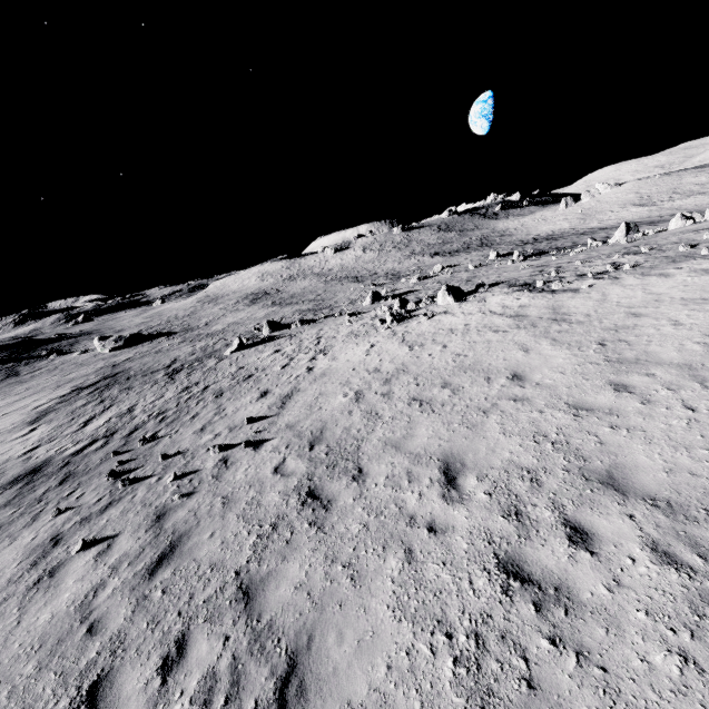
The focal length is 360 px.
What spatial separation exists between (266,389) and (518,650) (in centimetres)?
1373

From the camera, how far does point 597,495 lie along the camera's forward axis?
5.33m

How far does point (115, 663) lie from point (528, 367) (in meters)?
10.3

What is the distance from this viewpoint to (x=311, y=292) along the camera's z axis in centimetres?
6303

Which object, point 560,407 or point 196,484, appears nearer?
point 560,407

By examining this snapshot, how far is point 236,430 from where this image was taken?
12356 millimetres

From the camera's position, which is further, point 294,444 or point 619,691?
point 294,444

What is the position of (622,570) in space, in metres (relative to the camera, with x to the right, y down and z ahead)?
(3.21, 2.59, 4.28)

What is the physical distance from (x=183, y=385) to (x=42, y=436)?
740cm

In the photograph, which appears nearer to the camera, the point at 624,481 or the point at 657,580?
the point at 657,580

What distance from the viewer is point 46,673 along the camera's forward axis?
5.30m

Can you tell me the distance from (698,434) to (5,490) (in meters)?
20.6

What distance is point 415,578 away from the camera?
5046 mm

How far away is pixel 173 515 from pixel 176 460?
11.3 feet

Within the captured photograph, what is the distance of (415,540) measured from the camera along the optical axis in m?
5.66

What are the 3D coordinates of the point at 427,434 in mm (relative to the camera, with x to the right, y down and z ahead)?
(1717, 1875, 8342)

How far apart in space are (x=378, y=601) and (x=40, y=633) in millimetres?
5965

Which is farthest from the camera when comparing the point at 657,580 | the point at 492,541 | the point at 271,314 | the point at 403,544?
the point at 271,314

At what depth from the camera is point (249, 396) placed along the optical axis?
624 inches

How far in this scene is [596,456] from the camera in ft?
19.8

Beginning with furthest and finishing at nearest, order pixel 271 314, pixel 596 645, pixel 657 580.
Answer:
pixel 271 314 → pixel 657 580 → pixel 596 645

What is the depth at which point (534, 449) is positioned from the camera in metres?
6.69

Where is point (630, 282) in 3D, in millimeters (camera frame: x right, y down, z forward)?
(10144, -2660, 13108)
